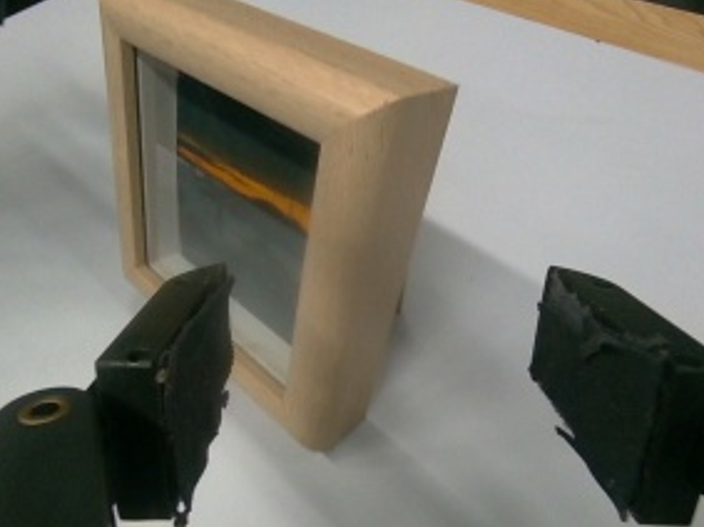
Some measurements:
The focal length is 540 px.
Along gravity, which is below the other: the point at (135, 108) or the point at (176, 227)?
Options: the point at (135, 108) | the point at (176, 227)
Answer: the point at (176, 227)
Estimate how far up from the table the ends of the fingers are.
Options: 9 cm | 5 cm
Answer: 9 cm
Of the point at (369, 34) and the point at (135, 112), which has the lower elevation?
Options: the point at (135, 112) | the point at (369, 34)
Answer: the point at (369, 34)
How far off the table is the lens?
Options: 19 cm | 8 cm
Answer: 19 cm
